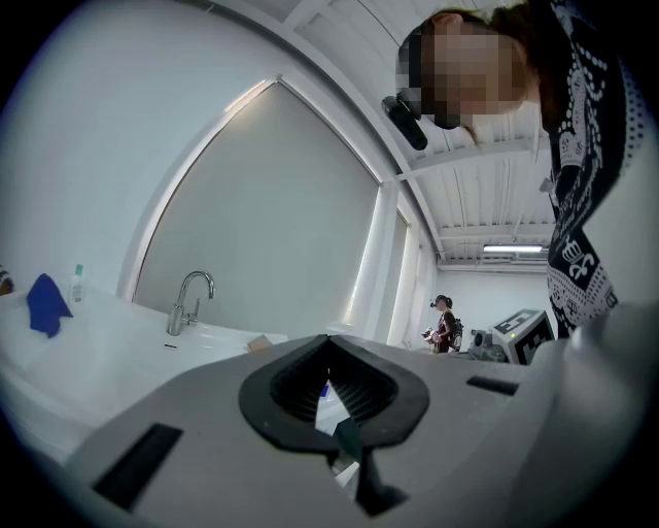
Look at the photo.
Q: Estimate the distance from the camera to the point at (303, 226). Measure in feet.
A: 3.5
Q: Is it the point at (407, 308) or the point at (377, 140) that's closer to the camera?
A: point at (377, 140)
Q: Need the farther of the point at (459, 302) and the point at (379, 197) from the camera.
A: point at (459, 302)
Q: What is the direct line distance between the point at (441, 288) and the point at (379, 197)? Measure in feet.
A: 10.2
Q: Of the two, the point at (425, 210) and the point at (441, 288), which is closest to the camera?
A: point at (425, 210)
